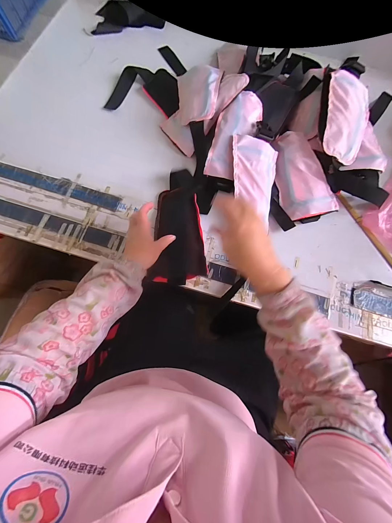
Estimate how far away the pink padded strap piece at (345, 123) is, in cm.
54.8
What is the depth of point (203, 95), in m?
0.55
